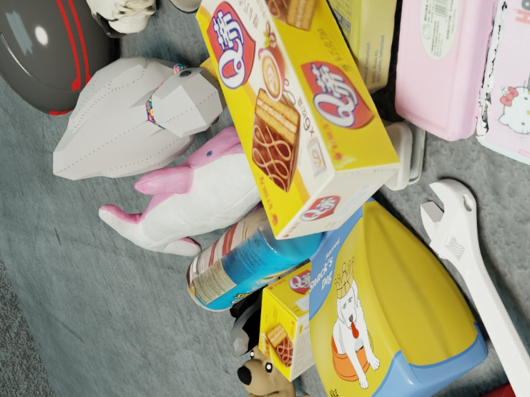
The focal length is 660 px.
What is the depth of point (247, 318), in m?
0.79
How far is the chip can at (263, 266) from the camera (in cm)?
75.3
